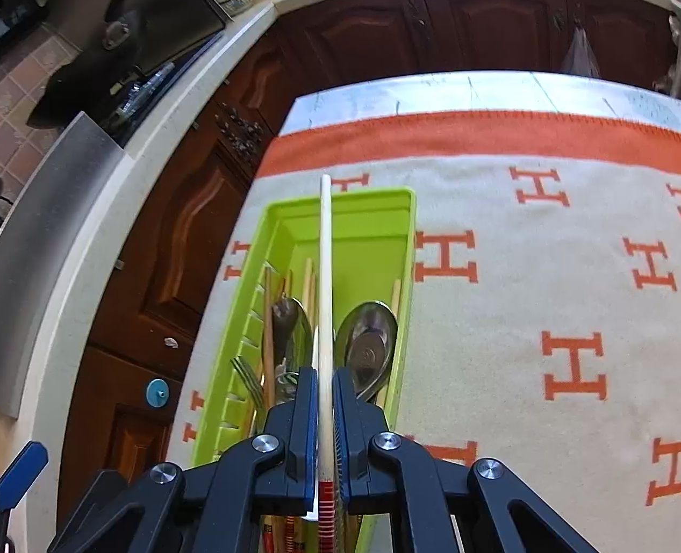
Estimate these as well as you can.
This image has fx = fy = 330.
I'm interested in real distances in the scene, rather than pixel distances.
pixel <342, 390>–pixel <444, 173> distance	22.9 centimeters
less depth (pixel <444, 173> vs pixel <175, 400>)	pixel <444, 173>
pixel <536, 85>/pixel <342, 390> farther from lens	pixel <536, 85>
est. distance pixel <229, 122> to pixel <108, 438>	50.4 centimeters
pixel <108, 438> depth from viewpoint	26.5 centimeters
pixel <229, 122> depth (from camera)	49.6 centimeters
